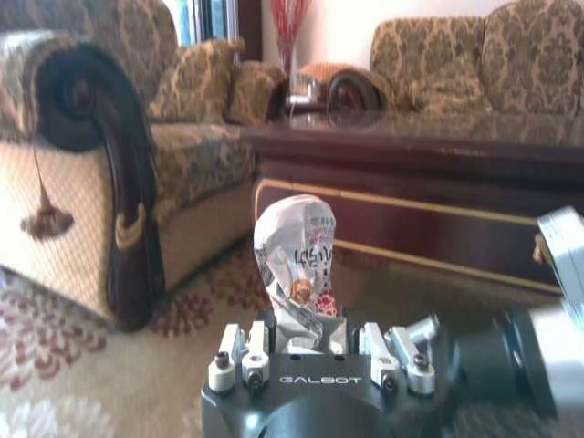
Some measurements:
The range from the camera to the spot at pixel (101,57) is 77.8 centimetres.
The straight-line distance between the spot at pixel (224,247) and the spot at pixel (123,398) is 65.9 centimetres.
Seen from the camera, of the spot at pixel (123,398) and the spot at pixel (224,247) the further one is the spot at pixel (224,247).
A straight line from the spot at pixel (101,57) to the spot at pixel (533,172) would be 100.3 centimetres long.
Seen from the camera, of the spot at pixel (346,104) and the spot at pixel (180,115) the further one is the spot at pixel (346,104).
